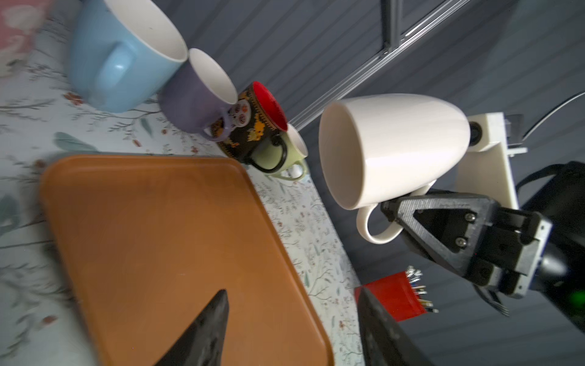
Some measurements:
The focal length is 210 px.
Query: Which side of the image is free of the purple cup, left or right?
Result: right
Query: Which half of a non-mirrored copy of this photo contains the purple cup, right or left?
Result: left
